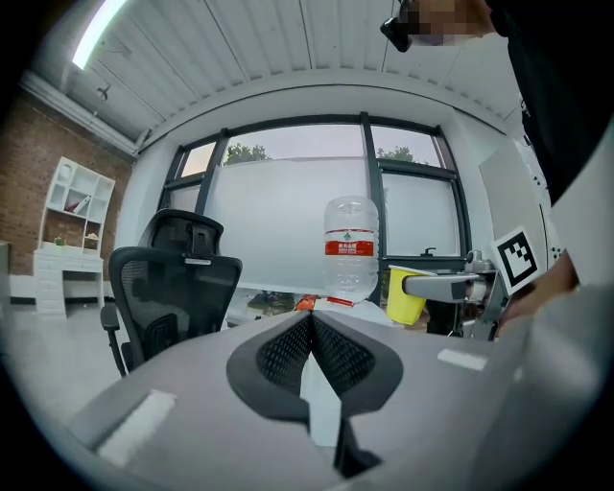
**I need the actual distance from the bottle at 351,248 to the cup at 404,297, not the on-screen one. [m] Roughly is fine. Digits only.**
0.34

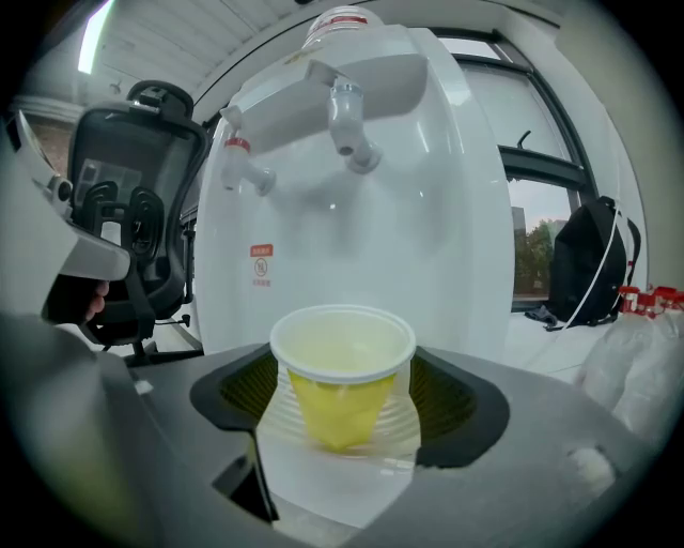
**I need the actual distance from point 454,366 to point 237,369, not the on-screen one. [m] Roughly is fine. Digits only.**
0.08

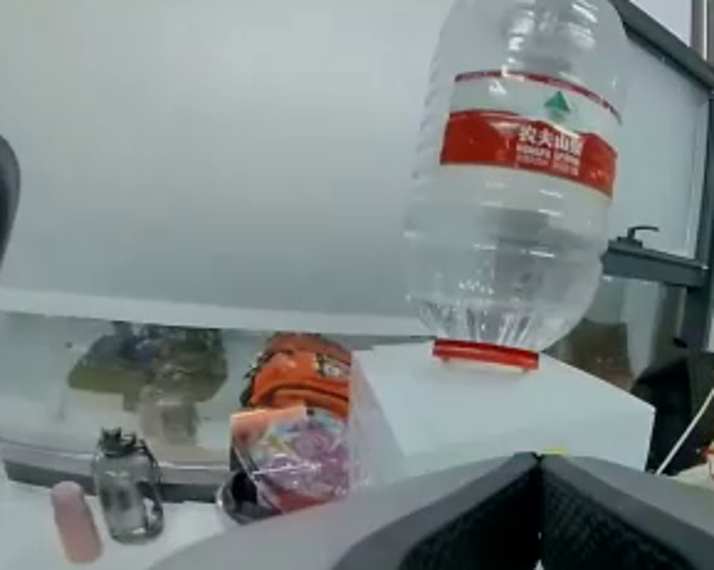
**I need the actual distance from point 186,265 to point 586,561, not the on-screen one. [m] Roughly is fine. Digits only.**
0.87

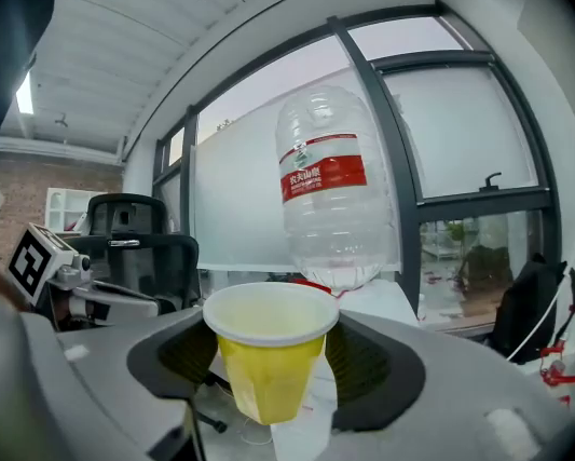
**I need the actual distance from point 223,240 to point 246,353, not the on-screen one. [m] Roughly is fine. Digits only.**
1.21

